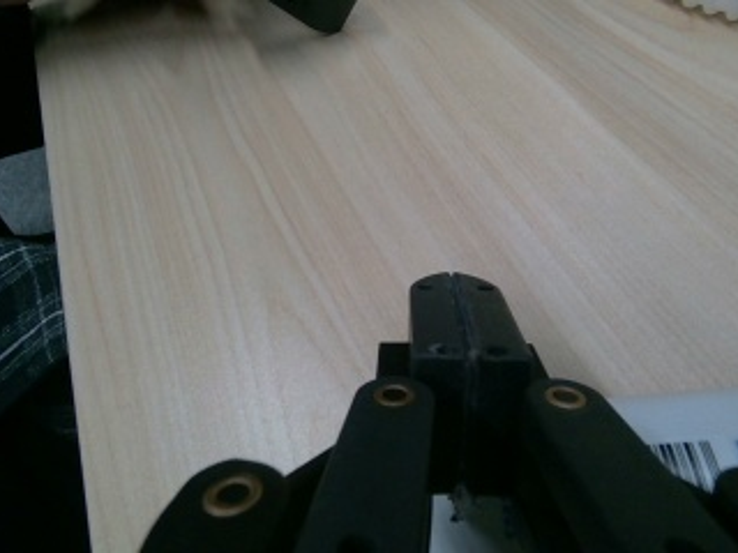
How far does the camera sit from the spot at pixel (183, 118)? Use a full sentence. The spot at pixel (183, 118) lies at roughly 8.7in from the camera.
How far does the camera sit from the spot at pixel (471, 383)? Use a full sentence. The spot at pixel (471, 383) lies at roughly 3.0in from the camera.
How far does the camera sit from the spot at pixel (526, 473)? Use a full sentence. The spot at pixel (526, 473) lies at roughly 2.8in from the camera.
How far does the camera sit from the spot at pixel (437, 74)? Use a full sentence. The spot at pixel (437, 74) lies at roughly 7.5in from the camera.
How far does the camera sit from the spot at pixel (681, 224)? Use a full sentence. The spot at pixel (681, 224) lies at roughly 5.2in from the camera.
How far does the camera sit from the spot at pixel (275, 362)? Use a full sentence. The spot at pixel (275, 362) lies at roughly 5.9in from the camera.
